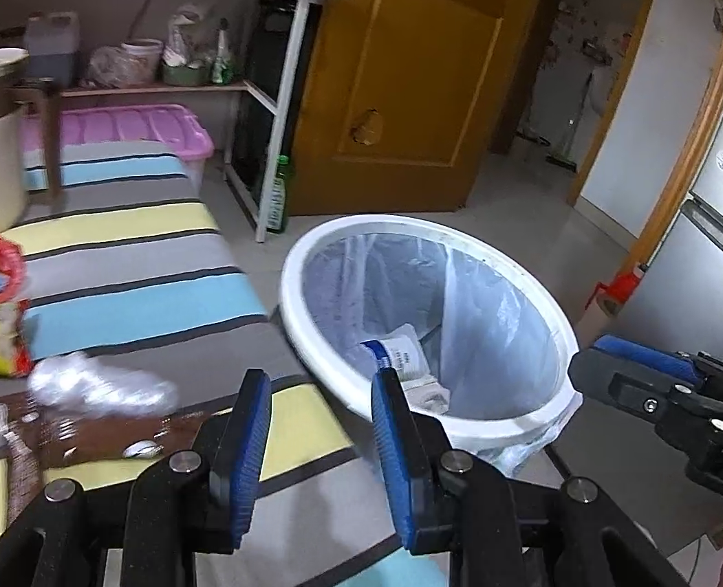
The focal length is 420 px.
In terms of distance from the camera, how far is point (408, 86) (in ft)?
4.049

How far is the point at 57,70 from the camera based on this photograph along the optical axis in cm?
79.2

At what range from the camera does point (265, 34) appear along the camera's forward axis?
3.521 feet

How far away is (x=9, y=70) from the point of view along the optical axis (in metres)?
0.182

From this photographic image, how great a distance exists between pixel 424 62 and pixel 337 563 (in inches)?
53.42

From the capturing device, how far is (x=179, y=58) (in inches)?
37.59

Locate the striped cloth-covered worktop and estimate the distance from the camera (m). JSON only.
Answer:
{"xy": [109, 271], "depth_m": 0.249}

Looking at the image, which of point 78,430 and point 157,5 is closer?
point 78,430

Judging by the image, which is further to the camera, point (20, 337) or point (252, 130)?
point (252, 130)

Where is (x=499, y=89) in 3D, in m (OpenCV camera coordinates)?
(0.535, -0.760, 1.406)

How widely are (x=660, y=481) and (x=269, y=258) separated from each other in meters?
1.242

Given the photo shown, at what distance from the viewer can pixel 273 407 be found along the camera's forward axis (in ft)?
0.700

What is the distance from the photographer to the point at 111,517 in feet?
0.209

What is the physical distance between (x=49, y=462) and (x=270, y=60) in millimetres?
1200

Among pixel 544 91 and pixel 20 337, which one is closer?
pixel 20 337

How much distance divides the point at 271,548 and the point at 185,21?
1.110 meters

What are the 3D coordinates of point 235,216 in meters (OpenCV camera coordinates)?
(-0.396, -0.243, 1.279)

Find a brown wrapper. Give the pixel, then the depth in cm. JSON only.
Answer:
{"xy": [55, 435], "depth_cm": 14.9}

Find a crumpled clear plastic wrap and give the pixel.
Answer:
(95,387)

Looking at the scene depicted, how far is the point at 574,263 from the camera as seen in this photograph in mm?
1761
